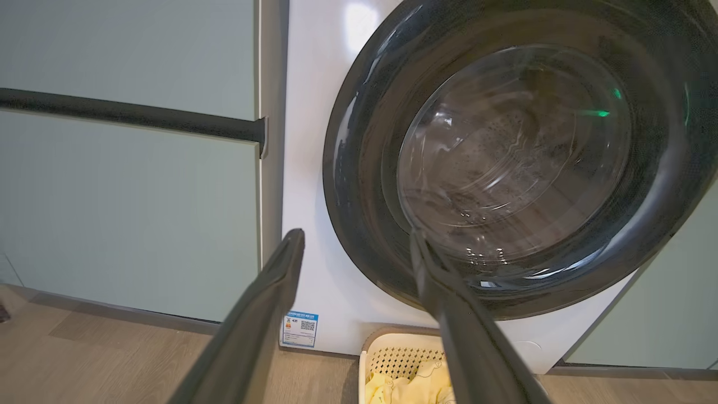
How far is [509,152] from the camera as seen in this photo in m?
0.375

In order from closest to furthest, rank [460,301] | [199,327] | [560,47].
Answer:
[460,301], [560,47], [199,327]

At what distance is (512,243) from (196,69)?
497 millimetres

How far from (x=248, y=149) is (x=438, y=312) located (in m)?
0.350

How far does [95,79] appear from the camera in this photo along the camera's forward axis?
327 millimetres

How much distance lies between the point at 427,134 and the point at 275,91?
20.4 centimetres

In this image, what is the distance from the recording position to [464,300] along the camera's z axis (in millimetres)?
69

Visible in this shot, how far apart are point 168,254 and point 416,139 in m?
0.446

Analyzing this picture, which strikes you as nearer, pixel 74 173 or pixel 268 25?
pixel 268 25

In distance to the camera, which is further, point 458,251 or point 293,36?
point 458,251

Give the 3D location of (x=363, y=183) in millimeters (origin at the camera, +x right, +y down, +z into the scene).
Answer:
(7, -17, 360)

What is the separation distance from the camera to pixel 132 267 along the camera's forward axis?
19.07 inches

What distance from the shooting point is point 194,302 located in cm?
52.1

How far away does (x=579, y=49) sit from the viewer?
0.291m

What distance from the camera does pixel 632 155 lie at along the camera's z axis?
1.065 feet

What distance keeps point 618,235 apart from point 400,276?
303 mm

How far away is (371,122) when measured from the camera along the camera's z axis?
324 millimetres

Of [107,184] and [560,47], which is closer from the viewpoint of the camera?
[560,47]

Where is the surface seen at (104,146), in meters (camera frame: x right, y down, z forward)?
(-0.352, -0.070, 0.371)

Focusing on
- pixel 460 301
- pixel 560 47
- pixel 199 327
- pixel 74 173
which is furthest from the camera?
pixel 199 327

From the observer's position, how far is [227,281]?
489 mm

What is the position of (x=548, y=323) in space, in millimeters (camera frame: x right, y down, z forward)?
(355, 235, 501)

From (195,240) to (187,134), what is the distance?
7.10 inches
